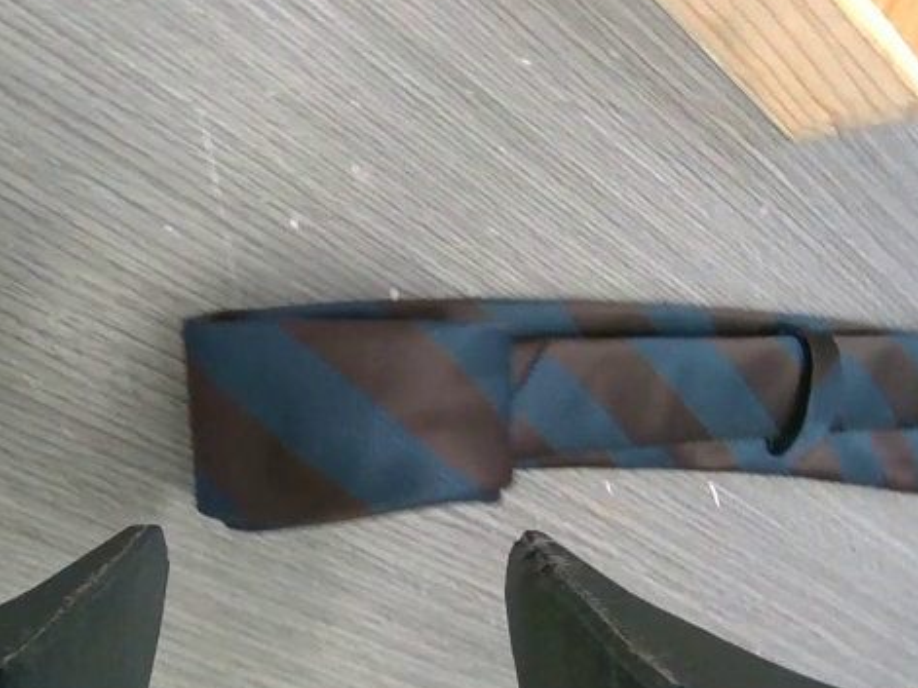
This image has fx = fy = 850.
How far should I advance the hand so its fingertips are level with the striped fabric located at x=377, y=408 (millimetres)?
42 mm.
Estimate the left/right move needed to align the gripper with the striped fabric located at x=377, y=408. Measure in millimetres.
10 mm to the right.
